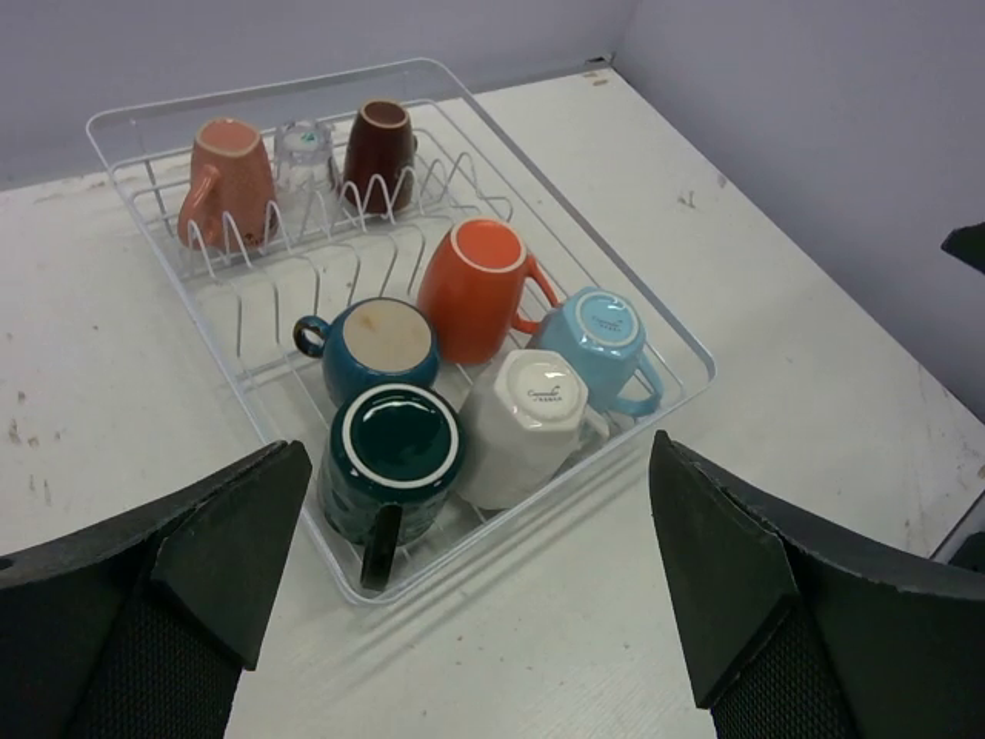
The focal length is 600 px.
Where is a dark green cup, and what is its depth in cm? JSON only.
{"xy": [391, 461], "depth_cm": 34.8}
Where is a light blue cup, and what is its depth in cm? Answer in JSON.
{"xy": [596, 330], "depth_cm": 41.0}
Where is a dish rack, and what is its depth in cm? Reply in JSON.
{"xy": [333, 254], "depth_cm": 55.7}
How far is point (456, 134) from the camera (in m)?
0.70
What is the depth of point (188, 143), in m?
0.60
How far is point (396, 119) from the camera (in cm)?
51.6
